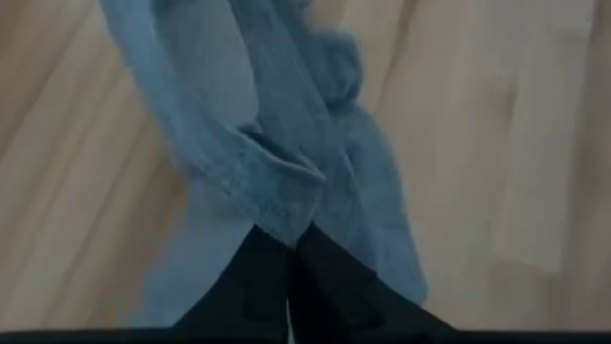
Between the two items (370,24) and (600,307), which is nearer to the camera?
(600,307)

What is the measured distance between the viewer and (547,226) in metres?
0.311

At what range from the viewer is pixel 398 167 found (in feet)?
1.061

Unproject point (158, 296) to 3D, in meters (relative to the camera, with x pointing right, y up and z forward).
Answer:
(-0.095, -0.080, 0.282)

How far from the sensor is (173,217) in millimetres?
303

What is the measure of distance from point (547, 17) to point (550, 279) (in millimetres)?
213

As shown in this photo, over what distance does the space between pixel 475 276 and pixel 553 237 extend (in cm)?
5.9

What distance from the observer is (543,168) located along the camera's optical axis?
327 millimetres

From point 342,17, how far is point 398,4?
4.8 cm

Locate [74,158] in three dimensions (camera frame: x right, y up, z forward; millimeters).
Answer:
(-173, 10, 318)

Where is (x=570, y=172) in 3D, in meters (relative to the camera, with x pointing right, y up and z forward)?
(0.180, 0.000, 0.326)

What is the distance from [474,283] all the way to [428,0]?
231 millimetres

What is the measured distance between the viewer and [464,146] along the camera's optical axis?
33.2 cm

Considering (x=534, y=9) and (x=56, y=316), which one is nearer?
(x=56, y=316)

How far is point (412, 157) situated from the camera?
32.7 cm

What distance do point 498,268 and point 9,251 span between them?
32.6 cm

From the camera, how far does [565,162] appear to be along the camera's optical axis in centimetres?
32.9

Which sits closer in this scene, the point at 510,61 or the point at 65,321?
the point at 65,321

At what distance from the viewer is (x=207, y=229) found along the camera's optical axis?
0.300 m

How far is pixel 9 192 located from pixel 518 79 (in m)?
0.389

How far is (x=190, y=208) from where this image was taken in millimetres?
306
